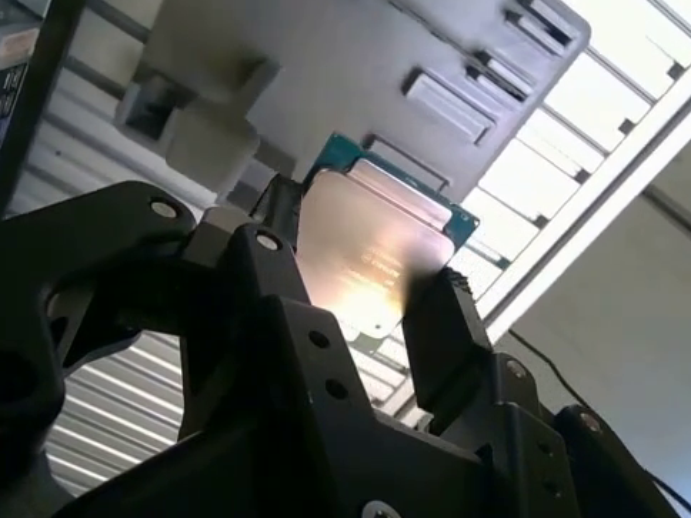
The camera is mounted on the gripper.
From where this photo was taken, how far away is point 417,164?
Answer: ~360 millimetres
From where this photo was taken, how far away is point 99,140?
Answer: ~367 millimetres
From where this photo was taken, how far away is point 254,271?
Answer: ~94 millimetres
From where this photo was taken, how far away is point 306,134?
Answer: ~357 millimetres
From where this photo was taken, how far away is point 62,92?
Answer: ~353 millimetres
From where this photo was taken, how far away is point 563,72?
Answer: ~335 millimetres
